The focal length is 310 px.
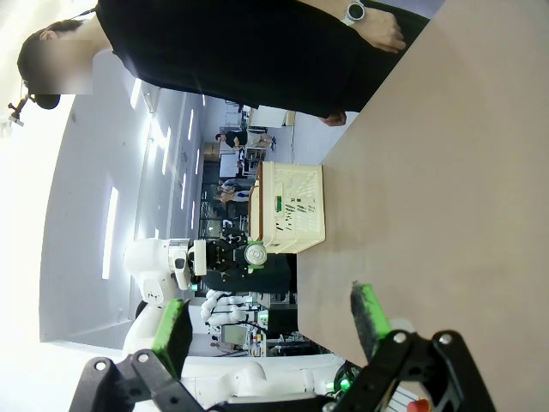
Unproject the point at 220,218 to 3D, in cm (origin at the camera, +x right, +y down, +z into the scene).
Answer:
(-77.9, 4.3, 471.6)

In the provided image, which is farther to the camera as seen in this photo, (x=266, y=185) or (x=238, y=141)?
(x=238, y=141)

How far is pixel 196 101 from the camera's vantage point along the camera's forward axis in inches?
186.90

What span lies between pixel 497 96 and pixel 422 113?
167 millimetres

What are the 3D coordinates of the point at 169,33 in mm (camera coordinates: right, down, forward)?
(-199, -358, 517)

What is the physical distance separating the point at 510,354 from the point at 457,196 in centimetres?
20.5

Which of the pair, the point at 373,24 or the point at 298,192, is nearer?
the point at 373,24

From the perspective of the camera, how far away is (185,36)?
52.5cm

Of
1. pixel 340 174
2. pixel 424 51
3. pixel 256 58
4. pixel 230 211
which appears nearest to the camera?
pixel 424 51

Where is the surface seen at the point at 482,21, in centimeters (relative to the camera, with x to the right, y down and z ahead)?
(25.7, -23.7, 26.0)

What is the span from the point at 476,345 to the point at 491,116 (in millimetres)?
263

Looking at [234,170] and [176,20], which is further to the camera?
[234,170]

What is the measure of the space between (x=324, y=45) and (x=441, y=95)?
0.919 feet

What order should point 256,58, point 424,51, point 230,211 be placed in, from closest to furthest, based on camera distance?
point 424,51
point 256,58
point 230,211

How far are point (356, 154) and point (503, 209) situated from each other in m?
0.47

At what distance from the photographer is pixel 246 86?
632 millimetres

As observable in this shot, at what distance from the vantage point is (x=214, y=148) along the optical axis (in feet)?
15.60

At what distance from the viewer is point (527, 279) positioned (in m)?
0.23

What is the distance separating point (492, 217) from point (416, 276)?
17.9 centimetres

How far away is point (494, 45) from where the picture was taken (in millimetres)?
250

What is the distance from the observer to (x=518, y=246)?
0.794ft

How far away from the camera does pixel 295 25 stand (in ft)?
1.71

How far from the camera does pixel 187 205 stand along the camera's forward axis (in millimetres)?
4633
